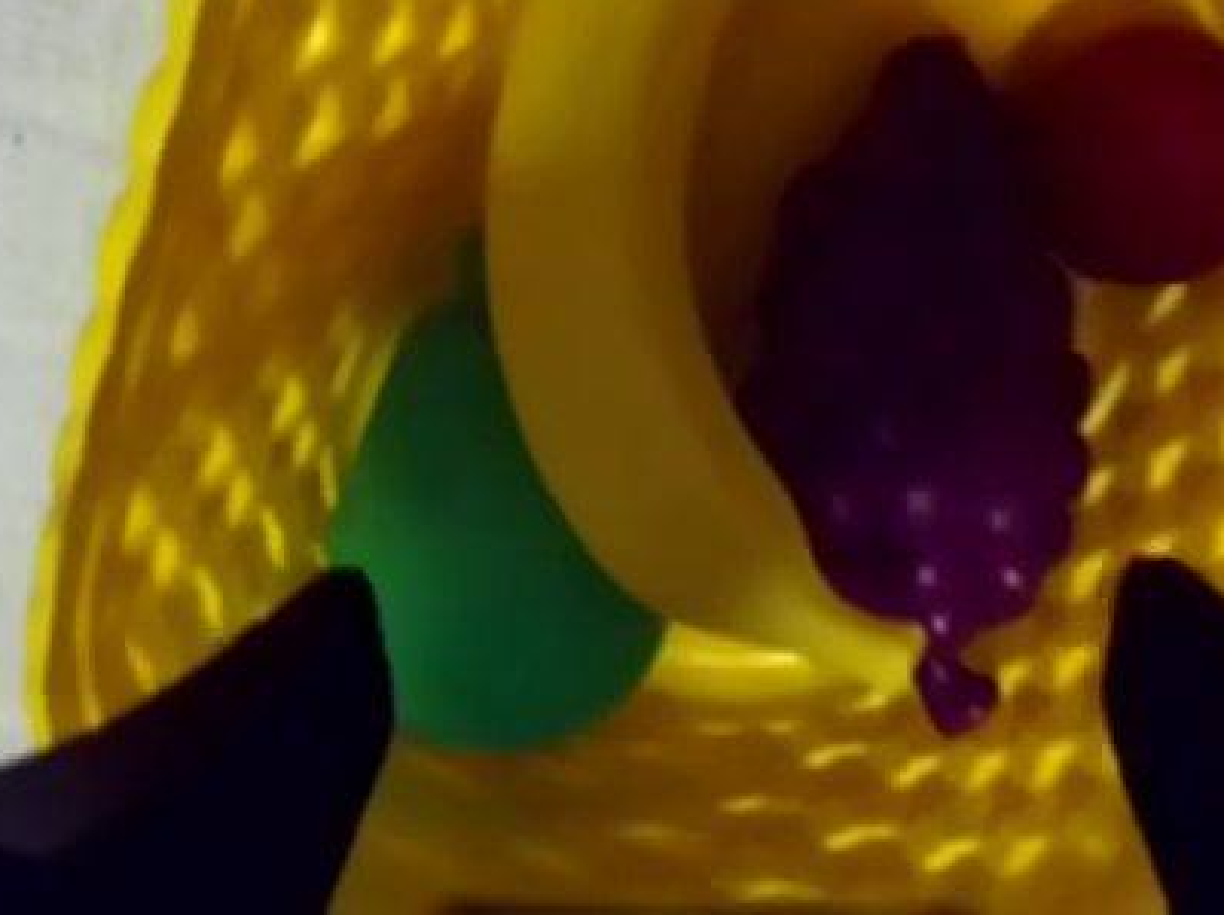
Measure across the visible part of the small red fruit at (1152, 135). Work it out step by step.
Actual span ~ 4.4 cm
Endpoints: (1115, 25), (1200, 273)
Apparent span = sqrt((1200 - 1115)**2 + (273 - 25)**2) = 262 px
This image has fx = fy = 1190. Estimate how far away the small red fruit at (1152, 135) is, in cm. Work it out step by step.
Distance = focal length * actual span / apparent span = 1190 * 4.4 / 262 = 20.0 cm
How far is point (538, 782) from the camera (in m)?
0.22
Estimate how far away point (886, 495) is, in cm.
19.3
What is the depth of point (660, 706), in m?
0.24
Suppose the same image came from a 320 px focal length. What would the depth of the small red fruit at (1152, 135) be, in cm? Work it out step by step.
Distance = focal length * actual span / apparent span = 320 * 4.4 / 262 = 5.4 cm
